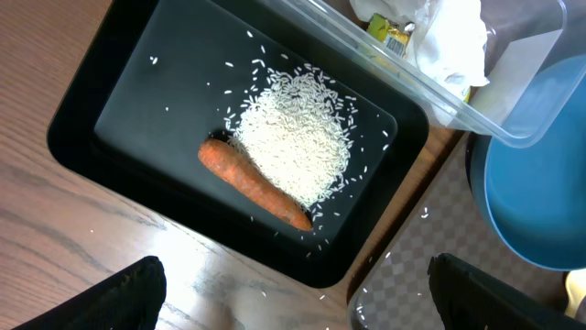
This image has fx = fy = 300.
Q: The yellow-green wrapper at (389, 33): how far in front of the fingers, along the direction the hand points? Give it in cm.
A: 20.4
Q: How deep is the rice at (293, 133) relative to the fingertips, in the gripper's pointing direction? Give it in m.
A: 0.195
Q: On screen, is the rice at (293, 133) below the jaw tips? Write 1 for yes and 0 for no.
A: 0
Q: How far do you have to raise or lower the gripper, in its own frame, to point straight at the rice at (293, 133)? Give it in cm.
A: 2.5 down
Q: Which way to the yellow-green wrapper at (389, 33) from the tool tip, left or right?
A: right
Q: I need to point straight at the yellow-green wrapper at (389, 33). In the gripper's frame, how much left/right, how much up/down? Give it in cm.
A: 8.0 right / 6.2 up
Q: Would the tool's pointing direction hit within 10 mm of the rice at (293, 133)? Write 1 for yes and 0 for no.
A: 0
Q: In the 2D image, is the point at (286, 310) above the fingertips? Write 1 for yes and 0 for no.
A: 0
